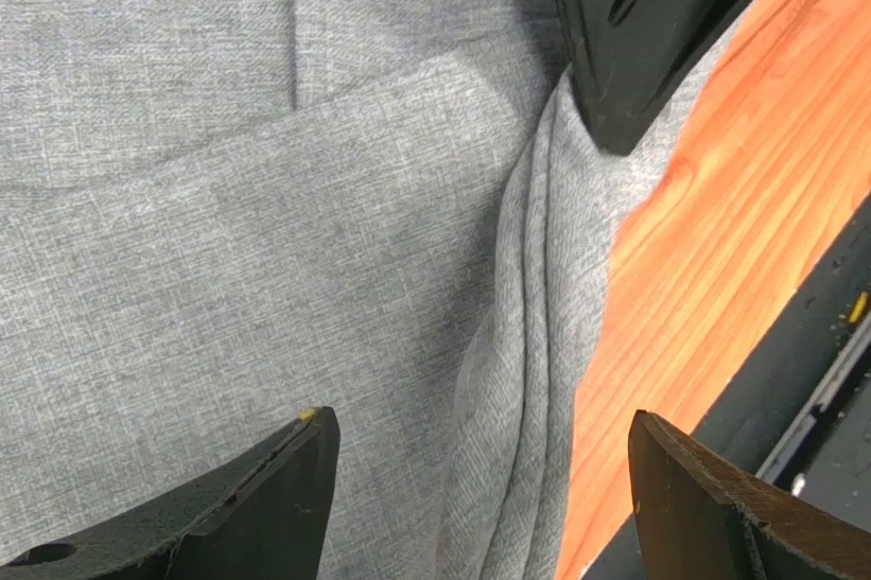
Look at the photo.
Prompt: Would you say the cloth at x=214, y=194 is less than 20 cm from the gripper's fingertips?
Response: yes

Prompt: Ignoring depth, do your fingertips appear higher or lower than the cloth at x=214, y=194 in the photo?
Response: lower

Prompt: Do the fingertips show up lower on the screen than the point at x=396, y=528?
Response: no

